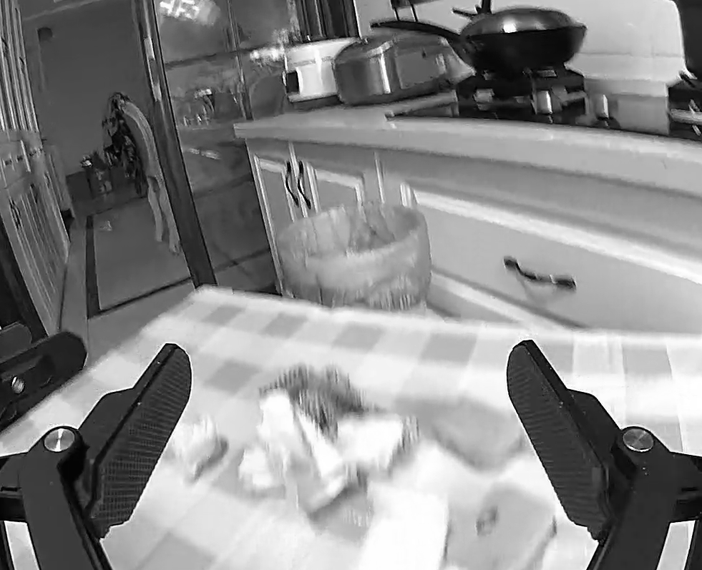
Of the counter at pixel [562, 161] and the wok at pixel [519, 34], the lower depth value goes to the counter.
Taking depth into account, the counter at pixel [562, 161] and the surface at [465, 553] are 44 centimetres apart.
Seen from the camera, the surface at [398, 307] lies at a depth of 62 centimetres.
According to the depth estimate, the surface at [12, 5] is 208 centimetres from the camera.
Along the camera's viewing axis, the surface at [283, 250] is 64 centimetres out.
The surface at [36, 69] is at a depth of 381 centimetres.
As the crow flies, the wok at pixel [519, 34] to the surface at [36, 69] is 555 centimetres.
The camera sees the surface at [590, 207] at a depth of 49 centimetres.
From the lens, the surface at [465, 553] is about 24 centimetres away.
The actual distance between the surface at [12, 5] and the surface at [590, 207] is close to 381 centimetres.
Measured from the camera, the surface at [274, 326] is 59 centimetres away.
